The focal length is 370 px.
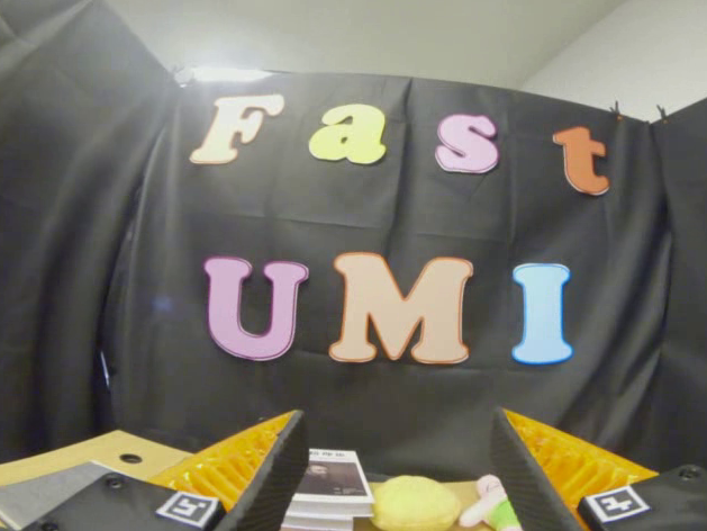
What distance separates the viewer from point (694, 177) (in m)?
0.798

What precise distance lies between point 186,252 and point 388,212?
2.159 feet

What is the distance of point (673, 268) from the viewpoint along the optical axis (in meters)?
0.842

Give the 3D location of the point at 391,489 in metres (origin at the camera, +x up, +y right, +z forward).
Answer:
(-0.454, 0.051, 0.538)

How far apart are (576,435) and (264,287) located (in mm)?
1018

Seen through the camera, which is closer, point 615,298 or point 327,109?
point 615,298

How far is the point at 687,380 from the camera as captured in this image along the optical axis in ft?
2.177

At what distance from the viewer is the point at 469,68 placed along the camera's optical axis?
2.501m

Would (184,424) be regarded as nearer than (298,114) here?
Yes

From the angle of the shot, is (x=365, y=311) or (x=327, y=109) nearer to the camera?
(x=365, y=311)

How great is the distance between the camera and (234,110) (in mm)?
1244

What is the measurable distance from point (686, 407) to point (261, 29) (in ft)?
11.033

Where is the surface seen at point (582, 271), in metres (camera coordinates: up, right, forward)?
(-0.018, 0.664, 0.928)

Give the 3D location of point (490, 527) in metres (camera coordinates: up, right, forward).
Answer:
(-0.550, 0.226, 0.474)

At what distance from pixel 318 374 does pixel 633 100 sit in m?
1.984

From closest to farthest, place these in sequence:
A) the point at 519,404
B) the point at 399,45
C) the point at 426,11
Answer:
the point at 519,404 → the point at 426,11 → the point at 399,45

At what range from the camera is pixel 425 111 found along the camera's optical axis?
1141 millimetres

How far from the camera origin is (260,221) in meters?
1.108

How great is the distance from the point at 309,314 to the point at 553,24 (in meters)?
2.763

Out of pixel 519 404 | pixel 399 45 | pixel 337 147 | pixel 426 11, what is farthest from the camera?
pixel 399 45

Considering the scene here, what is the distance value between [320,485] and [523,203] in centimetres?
99.1

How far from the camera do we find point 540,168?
1039 millimetres

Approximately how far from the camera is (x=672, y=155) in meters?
0.903
